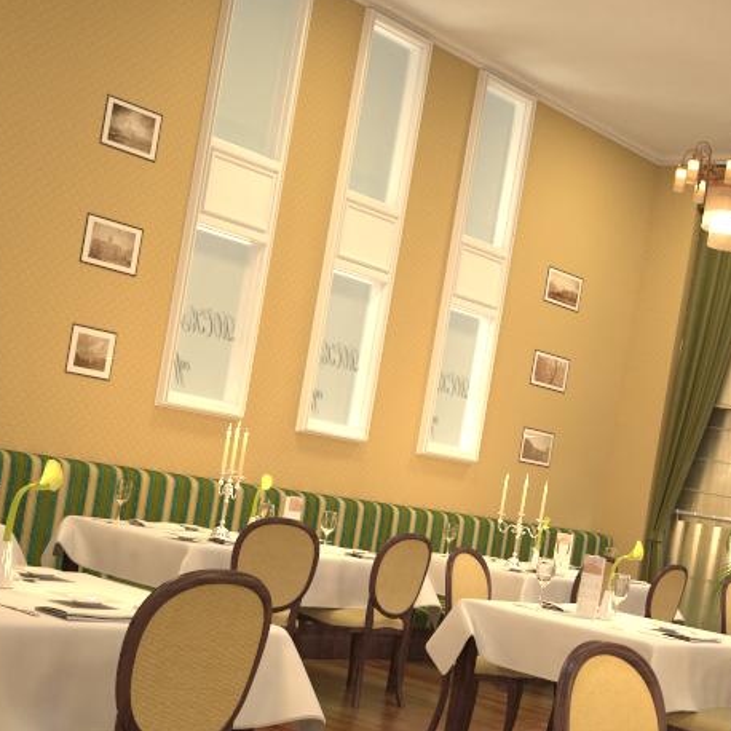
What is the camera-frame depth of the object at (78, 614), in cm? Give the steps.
Opposite edges: (36, 611), (131, 619)
Real size parallel to the image plane ≈ 24.4 cm
Size in pixels = √((131 - 36)² + (619 - 611)²) = 95 px
Focal length ≈ 1420 px
Distance from the camera = focal length × real size / size in pixels = 1420 × 24.4 / 95 = 364.7 cm
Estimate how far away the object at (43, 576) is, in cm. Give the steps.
Opposite edges: (21, 578), (70, 579)
Real size parallel to the image plane ≈ 15.2 cm
Size in pixels = √((70 - 21)² + (579 - 578)²) = 49 px
Distance from the camera = focal length × real size / size in pixels = 1420 × 15.2 / 49 = 440.5 cm
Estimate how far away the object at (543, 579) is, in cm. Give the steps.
Opposite edges: (549, 558), (540, 608)
Real size parallel to the image plane ≈ 23.0 cm
Size in pixels = √((549 - 540)² + (608 - 558)²) = 51 px
Distance from the camera = focal length × real size / size in pixels = 1420 × 23.0 / 51 = 640.4 cm
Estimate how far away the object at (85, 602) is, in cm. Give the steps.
Opposite edges: (53, 601), (122, 604)
Real size parallel to the image plane ≈ 18.9 cm
Size in pixels = √((122 - 53)² + (604 - 601)²) = 69 px
Distance from the camera = focal length × real size / size in pixels = 1420 × 18.9 / 69 = 389.0 cm
